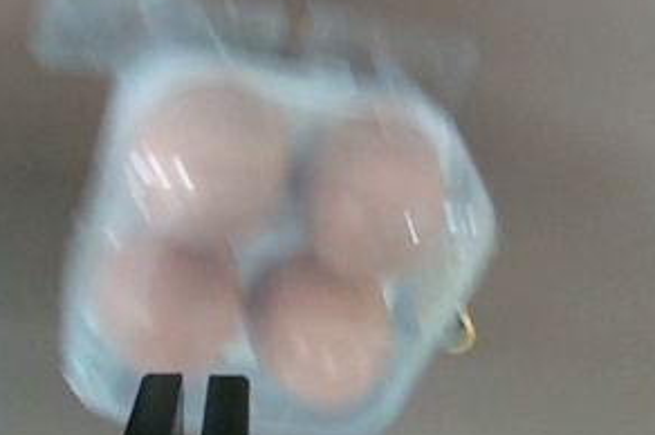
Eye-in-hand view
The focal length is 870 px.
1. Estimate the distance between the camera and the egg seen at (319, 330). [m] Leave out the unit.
0.244
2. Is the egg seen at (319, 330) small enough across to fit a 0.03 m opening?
no
